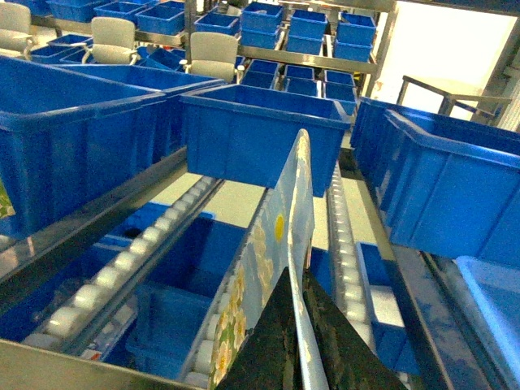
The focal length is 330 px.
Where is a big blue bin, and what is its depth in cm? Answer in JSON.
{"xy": [230, 119], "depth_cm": 64.8}
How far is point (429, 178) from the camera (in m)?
0.434
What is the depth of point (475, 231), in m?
0.454
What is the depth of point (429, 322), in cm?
35.4
